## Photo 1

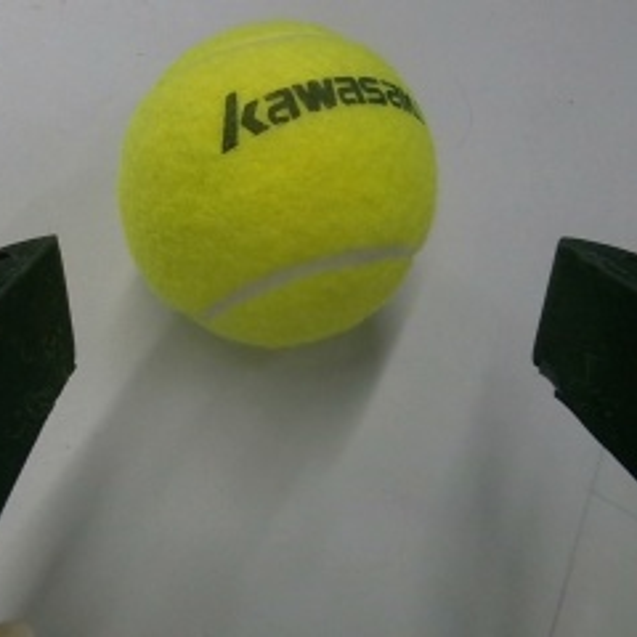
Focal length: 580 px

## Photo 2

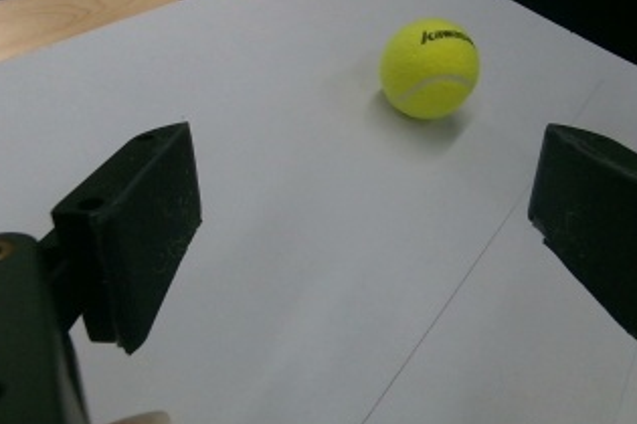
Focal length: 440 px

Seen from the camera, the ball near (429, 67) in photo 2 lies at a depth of 10.7 inches.
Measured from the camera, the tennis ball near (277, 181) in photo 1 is 3.8 inches away.
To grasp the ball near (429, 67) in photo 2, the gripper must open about 2.5 inches.
